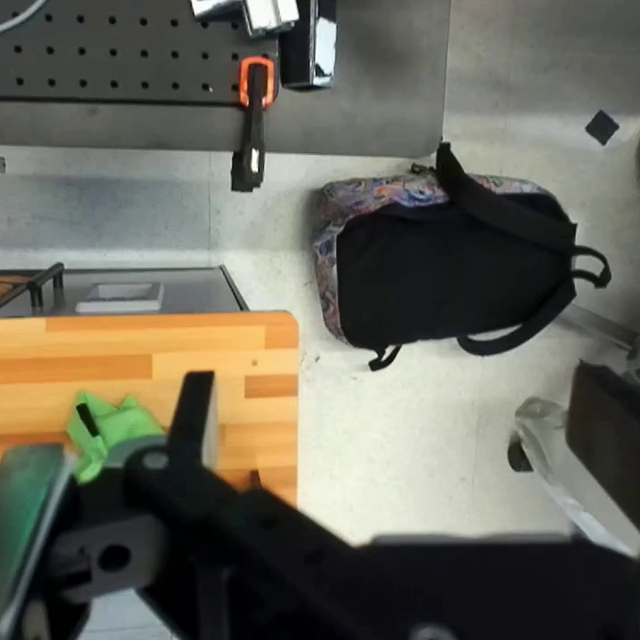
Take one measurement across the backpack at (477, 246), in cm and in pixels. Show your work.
Physical size: about 45.1 cm
Edges: (320, 301), (567, 215)
Apparent size = sqrt((567 - 320)^2 + (301 - 215)^2) = 262 px
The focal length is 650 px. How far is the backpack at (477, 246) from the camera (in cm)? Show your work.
Distance from the camera = focal length * physical size / apparent size = 650 * 45.1 / 262 = 111.9 cm
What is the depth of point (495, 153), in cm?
133.7
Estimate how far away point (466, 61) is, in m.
1.291
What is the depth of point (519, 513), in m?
1.497
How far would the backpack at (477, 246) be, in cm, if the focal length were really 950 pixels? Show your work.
Distance from the camera = focal length * physical size / apparent size = 950 * 45.1 / 262 = 163.5 cm
